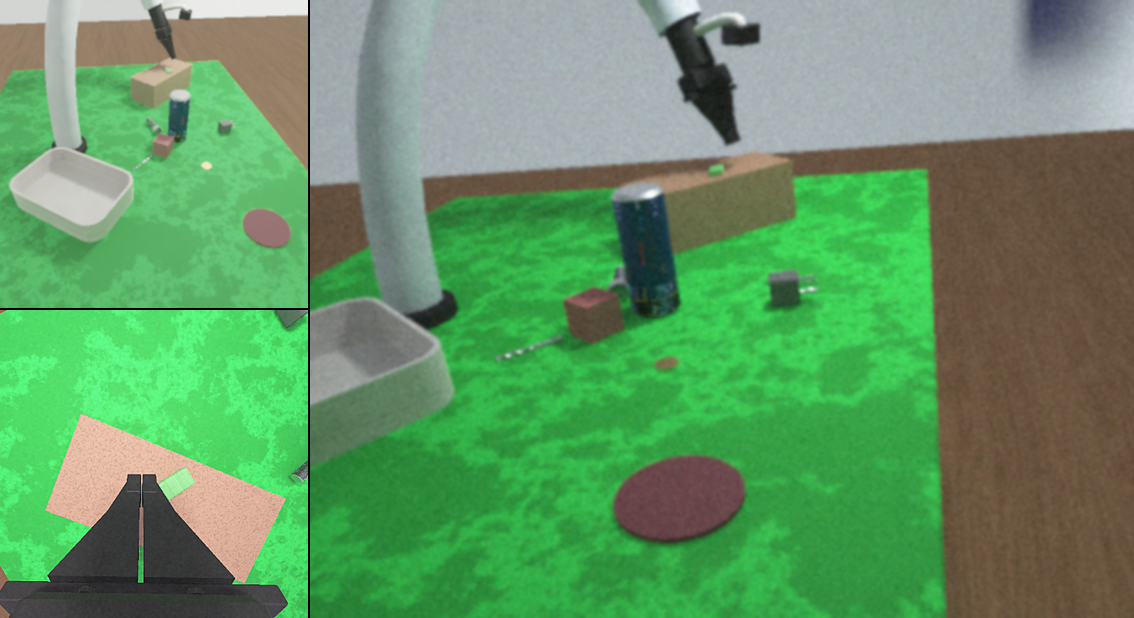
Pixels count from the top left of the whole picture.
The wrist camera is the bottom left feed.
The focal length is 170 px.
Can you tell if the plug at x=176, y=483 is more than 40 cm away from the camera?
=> Nope
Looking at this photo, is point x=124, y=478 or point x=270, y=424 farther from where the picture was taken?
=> Point x=270, y=424
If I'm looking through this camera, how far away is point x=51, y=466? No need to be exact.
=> ~22 cm
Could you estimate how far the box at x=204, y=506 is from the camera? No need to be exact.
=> ~17 cm
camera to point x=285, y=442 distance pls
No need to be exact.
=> ~26 cm
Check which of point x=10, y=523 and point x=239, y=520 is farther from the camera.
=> Point x=10, y=523
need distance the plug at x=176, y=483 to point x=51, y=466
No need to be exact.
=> ~18 cm
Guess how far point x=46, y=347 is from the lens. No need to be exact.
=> ~21 cm
